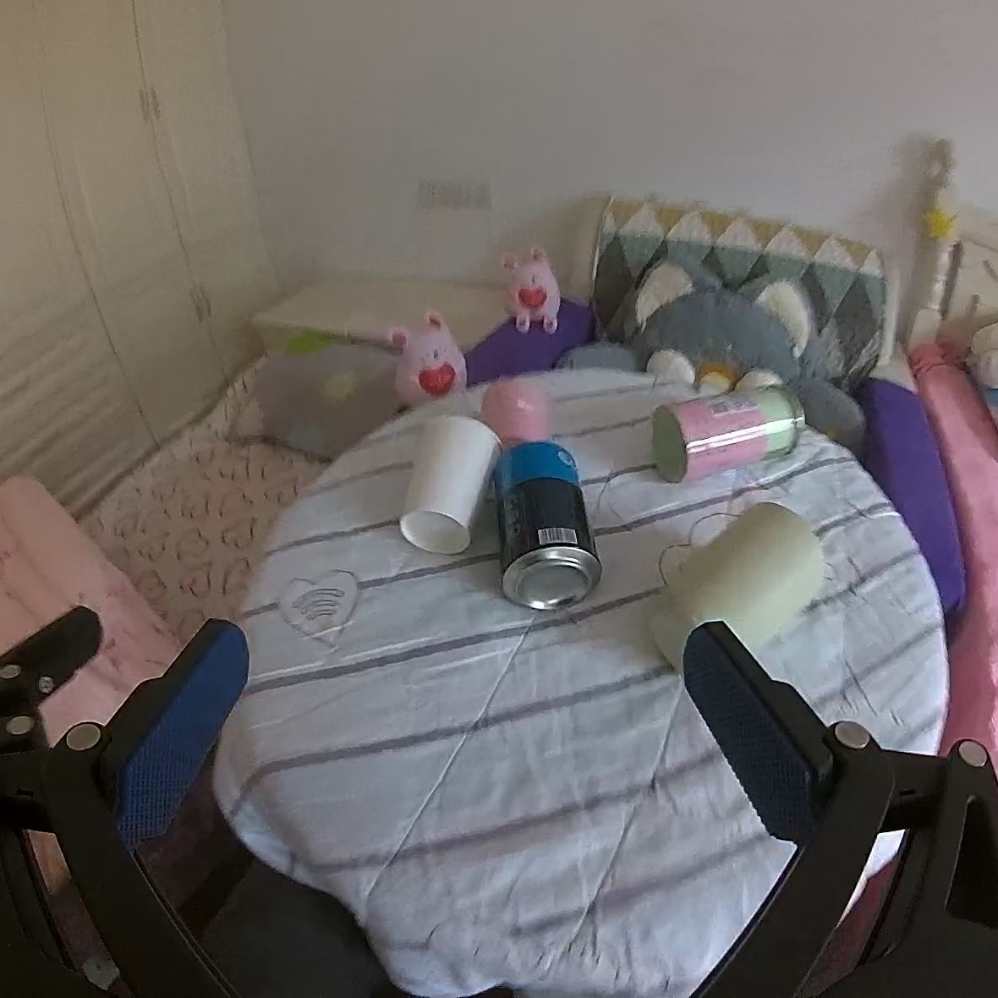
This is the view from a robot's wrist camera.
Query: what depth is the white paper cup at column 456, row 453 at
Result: 38.8 centimeters.
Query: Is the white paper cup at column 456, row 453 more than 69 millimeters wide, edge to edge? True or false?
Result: False.
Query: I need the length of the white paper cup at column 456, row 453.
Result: 10.5 centimeters.
